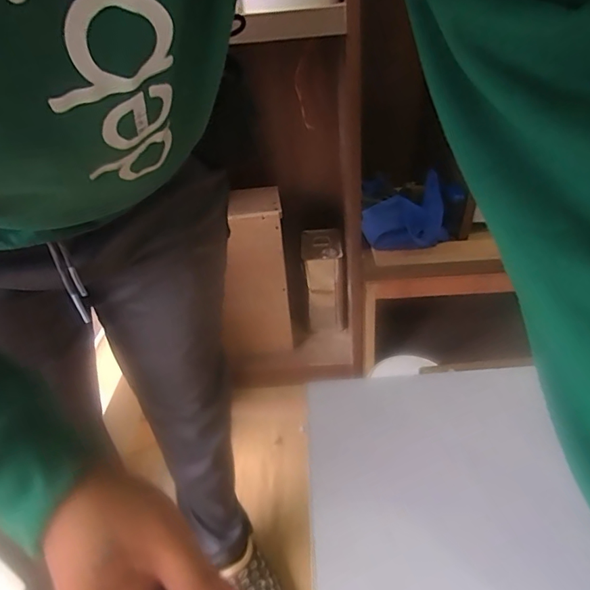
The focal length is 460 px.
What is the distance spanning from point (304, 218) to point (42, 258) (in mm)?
990

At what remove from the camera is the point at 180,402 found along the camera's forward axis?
0.617 metres

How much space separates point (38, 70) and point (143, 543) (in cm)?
22.7

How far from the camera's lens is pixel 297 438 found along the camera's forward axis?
3.447 feet

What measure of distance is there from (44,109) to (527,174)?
0.715 ft

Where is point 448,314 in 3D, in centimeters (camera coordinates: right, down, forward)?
(36.1, 4.8, 106.3)

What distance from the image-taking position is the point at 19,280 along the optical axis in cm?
42.3

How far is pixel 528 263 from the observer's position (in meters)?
0.171

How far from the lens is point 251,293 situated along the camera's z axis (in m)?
1.087

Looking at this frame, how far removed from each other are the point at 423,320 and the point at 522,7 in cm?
101.2

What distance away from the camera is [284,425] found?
107.0 cm

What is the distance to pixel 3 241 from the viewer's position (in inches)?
15.85

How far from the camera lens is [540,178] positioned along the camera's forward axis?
15.8cm

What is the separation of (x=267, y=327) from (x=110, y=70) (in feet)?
3.056

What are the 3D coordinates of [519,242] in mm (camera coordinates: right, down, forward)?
(85, -20, 172)

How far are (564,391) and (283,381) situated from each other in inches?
39.33

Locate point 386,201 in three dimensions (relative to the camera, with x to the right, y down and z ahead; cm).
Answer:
(17.8, -17.9, 88.6)

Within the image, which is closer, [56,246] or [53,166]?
[53,166]

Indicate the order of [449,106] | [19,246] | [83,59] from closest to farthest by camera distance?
[449,106] < [83,59] < [19,246]

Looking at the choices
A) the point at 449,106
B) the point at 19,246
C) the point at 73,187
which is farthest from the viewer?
the point at 19,246

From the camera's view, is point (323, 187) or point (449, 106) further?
point (323, 187)

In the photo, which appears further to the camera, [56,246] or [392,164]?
[392,164]

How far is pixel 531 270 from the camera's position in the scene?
0.170 meters
